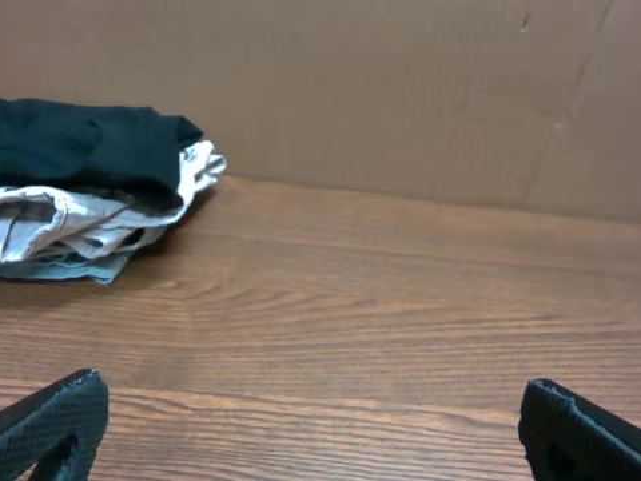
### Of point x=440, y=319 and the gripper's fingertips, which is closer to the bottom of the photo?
the gripper's fingertips

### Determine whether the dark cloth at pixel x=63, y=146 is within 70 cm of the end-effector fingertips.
yes

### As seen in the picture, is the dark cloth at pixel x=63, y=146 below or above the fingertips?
above

